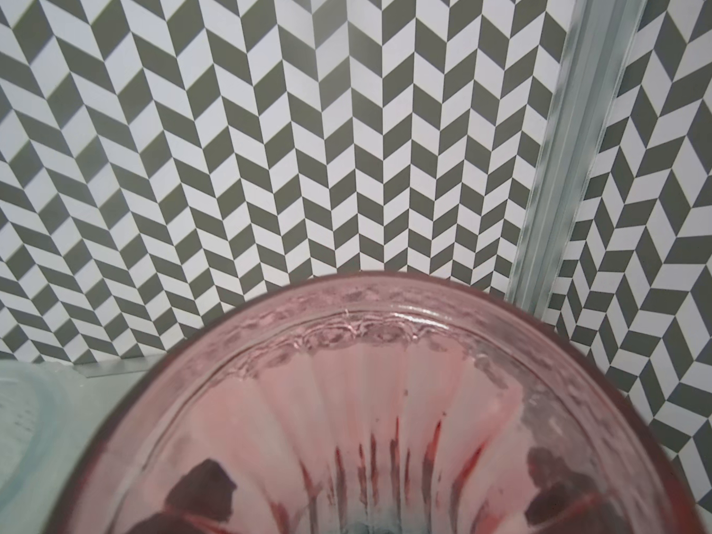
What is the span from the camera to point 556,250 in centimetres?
36.7

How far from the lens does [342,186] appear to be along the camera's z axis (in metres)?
0.32

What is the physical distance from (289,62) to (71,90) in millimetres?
160

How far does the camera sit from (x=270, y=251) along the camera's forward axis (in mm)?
342

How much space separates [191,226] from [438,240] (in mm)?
239

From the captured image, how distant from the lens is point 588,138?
305 mm

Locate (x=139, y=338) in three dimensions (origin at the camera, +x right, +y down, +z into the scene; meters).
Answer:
(-0.231, 0.071, 0.363)

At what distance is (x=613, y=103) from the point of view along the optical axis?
0.29 metres

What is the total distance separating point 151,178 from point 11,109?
9.9 cm

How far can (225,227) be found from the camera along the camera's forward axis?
0.32 metres

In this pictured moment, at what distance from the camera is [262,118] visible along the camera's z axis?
0.28 m

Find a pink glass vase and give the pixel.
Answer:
(368, 414)

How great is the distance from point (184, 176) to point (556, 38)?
315mm

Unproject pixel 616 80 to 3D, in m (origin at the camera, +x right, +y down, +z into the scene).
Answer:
(0.194, -0.131, 0.279)

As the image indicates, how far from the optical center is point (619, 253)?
0.30 m

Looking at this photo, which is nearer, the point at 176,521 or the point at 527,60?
the point at 176,521

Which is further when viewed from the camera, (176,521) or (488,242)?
(488,242)

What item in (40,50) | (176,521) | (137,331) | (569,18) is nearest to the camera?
(176,521)
